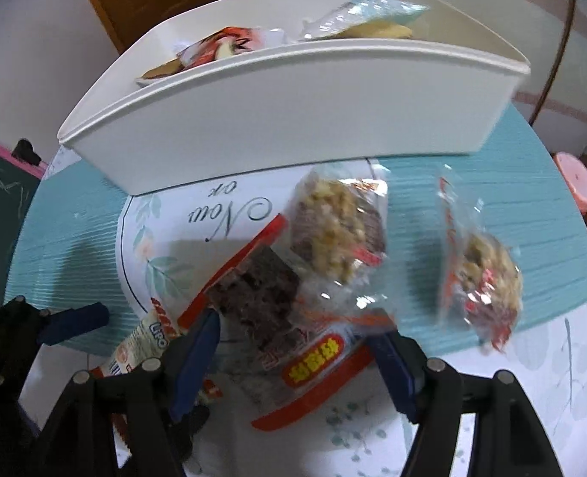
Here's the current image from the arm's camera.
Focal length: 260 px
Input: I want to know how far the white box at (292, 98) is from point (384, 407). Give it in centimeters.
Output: A straight line from the white box at (292, 98) to point (384, 407) would be 15.9 cm long.
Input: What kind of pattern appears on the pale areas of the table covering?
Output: The pale areas bear a printed floral and leaf pattern.
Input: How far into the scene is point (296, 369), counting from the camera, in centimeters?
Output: Point (296, 369) is at a depth of 11.3 cm.
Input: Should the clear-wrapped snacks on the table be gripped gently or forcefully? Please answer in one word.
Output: Gently
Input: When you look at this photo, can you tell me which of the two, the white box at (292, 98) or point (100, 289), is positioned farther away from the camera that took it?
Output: From the camera's viewpoint, the farther of the white box at (292, 98) and point (100, 289) is point (100, 289).
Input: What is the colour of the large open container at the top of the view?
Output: The large open container is white.
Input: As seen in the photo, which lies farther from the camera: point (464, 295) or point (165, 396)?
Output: Checking point (464, 295) against point (165, 396), the farther from the camera turns out to be point (464, 295).
